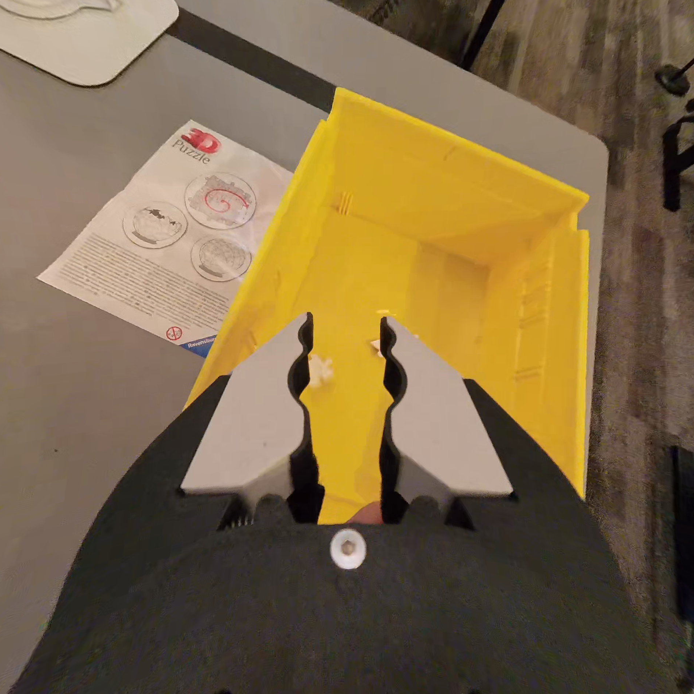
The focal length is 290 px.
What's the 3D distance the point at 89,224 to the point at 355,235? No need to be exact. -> approx. 24 cm
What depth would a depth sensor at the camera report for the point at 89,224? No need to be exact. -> approx. 25 cm
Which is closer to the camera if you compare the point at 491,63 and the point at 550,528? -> the point at 550,528
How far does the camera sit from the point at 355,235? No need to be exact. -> approx. 30 cm
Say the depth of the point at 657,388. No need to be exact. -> approx. 122 cm
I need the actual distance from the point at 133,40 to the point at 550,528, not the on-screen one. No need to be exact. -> approx. 51 cm
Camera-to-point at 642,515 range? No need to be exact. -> approx. 105 cm
